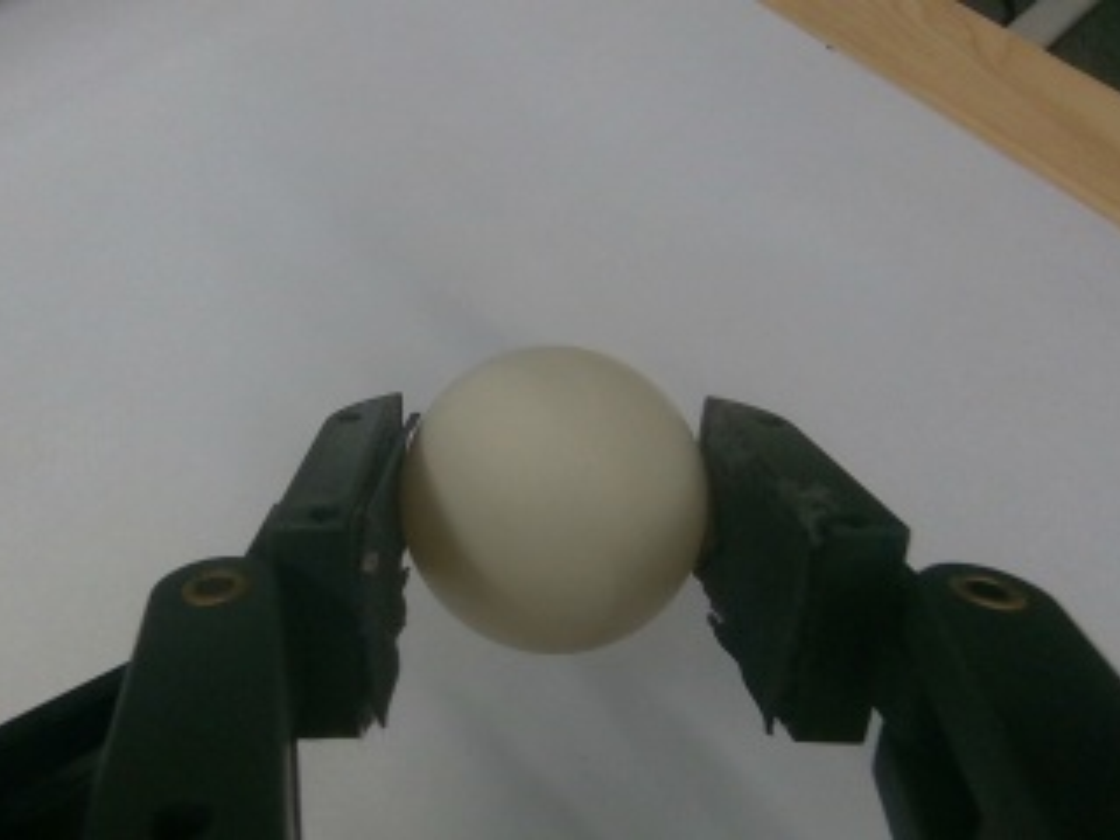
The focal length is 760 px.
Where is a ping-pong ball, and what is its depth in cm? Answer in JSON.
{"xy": [554, 481], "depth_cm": 8.8}
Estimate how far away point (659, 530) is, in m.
0.09
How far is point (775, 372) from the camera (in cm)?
22.8
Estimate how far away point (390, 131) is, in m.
0.26
